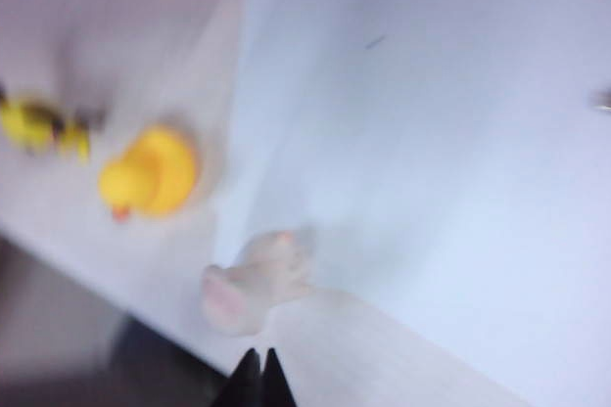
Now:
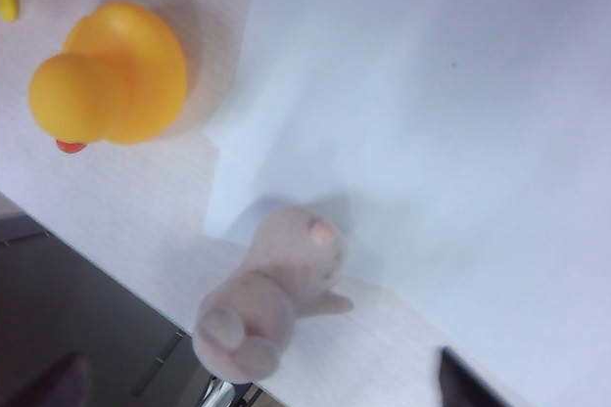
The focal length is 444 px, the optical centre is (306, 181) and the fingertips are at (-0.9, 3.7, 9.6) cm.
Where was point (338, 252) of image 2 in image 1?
[298, 252]
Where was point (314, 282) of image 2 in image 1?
[283, 271]
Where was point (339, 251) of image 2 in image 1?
[300, 252]
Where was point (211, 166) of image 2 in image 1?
[214, 226]
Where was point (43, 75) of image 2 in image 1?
[107, 172]
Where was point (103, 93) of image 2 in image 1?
[142, 180]
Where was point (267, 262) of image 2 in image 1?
[248, 259]
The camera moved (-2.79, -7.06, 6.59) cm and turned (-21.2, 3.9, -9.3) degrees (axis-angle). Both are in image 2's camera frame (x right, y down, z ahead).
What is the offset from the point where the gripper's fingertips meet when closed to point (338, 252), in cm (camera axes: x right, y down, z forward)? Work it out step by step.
Same point in image 1: (298, 252)
Lens distortion: small
Without the rotation = (298, 252) rotated by (21.2, -3.9, 9.3) degrees = (269, 81)
Parallax in y = 81 − 252 = -171 px
Pixels from centre = 81 − 181 = -100 px
Depth = (focal length × move down − pixels from centre × move ahead) ÷ parallax = (444 × (-7.06) − (-100) × 6.59) ÷ (-171) = (-3134.64 − (-659)) ÷ (-171) = -2475.64 ÷ (-171) = 14.5 cm
Right of the camera = (x − centre x) × depth ÷ focal length = (338 − 306) × 14.5 ÷ 444 = 1.0 cm
Down from the camera = (y − centre y) × depth ÷ focal length = (252 − 181) × 14.5 ÷ 444 = 2.3 cm
Offset = (right, down, depth) − fingertips = (1.0, 2.3, 14.5) − (-0.9, 3.7, 9.6) = (1.9, -1.4, 4.9) cm
Is that point where the fingertips would close? no
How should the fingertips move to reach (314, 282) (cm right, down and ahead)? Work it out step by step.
Same point in image 1: (283, 271)
Lens distortion: small
Without the rotation = (283, 271) rotated by (21.2, -3.9, 9.3) degrees = (252, 98)
Parallax in y = 98 − 282 = -184 px
Pixels from centre = 98 − 181 = -83 px
Depth = (focal length × move down − pixels from centre × move ahead) ÷ parallax = (444 × (-7.06) − (-83) × 6.59) ÷ (-184) = (-3134.64 − (-546.97)) ÷ (-184) = -2587.67 ÷ (-184) = 14.1 cm
Right of the camera = (x − centre x) × depth ÷ focal length = (314 − 306) × 14.1 ÷ 444 = 0.3 cm
Down from the camera = (y − centre y) × depth ÷ focal length = (282 − 181) × 14.1 ÷ 444 = 3.2 cm
Offset = (right, down, depth) − fingertips = (0.3, 3.2, 14.1) − (-0.9, 3.7, 9.6) = (1.2, -0.5, 4.5) cm
Is that point where the fingertips would close? no
